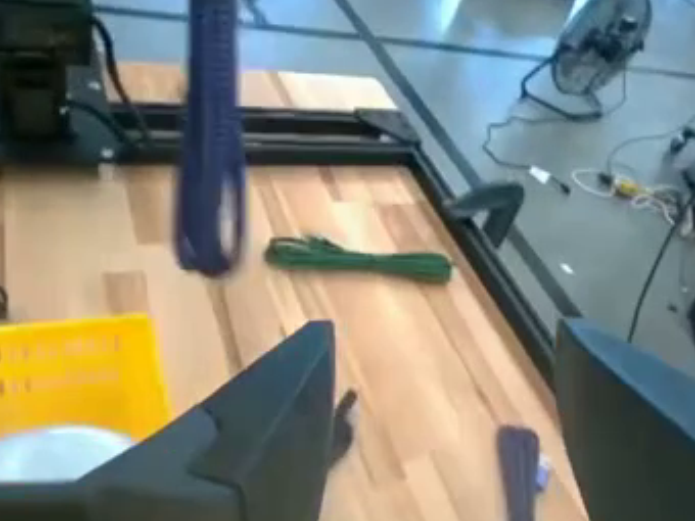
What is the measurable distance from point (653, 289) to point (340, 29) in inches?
72.45

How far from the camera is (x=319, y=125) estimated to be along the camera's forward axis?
0.715 meters

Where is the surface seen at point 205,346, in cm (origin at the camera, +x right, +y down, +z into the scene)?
(-10.0, 6.1, 48.3)

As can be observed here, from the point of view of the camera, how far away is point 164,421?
38.2 cm

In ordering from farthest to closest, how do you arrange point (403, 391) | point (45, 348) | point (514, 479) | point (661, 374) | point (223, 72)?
point (403, 391), point (514, 479), point (45, 348), point (223, 72), point (661, 374)

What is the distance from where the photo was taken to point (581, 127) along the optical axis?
3048mm

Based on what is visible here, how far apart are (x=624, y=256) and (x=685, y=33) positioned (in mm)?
3019

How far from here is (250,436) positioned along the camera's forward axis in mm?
67

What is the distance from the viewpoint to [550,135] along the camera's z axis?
2890 millimetres

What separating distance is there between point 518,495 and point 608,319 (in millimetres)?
1739

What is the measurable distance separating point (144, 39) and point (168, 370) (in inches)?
93.02

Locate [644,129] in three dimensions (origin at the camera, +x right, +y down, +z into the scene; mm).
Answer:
(1496, -657, 3217)

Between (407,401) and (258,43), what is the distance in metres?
2.537

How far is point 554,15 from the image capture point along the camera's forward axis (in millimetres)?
4174

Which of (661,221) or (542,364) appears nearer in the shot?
(542,364)

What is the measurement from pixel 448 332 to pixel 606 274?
1.843m

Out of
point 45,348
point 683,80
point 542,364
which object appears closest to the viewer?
point 45,348

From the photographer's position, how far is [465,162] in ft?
8.274

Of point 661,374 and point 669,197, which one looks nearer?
point 661,374

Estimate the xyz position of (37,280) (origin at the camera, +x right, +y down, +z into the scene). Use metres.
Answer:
(-0.219, 0.014, 0.487)

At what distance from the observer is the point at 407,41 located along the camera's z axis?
3.223m

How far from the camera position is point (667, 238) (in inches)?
97.59

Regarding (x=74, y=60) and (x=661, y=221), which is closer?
(x=74, y=60)
